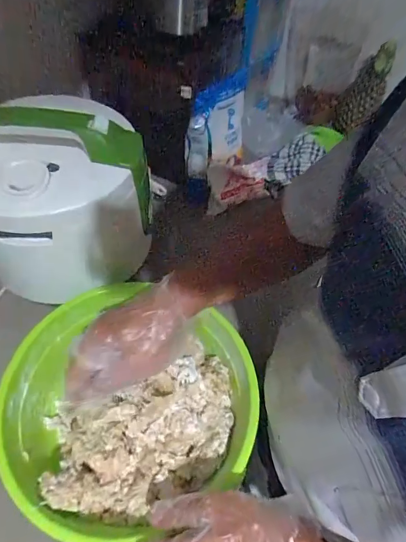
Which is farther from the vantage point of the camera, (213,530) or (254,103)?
(254,103)

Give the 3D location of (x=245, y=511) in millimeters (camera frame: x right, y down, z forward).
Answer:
(37, 213, 319)

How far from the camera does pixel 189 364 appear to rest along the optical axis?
474 millimetres

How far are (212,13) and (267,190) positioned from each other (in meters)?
0.35

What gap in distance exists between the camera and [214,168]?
721 millimetres

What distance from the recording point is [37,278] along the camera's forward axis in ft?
2.27

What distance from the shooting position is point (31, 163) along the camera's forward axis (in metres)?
0.45

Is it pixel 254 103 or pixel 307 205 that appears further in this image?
pixel 254 103

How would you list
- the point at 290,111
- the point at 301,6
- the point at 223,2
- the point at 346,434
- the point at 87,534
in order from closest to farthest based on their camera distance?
1. the point at 346,434
2. the point at 87,534
3. the point at 223,2
4. the point at 301,6
5. the point at 290,111

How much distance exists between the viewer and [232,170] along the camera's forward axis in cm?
74.1

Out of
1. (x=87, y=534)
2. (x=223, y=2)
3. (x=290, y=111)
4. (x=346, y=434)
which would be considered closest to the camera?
(x=346, y=434)

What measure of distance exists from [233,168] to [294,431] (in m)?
0.54

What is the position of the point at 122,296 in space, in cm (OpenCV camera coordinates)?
(-11.5, 3.7, 51.4)

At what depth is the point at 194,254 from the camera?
2.066 feet

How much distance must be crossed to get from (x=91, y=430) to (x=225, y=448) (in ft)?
0.54

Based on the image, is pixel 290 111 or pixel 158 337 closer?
pixel 158 337

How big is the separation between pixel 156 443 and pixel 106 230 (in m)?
0.31

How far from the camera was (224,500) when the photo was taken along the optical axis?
331 mm

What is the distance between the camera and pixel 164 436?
0.44 metres

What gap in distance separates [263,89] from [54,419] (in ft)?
3.10

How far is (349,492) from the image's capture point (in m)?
0.29

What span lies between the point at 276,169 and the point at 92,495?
69.1cm

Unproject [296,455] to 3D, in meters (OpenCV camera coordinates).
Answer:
(0.091, 0.179, 0.349)
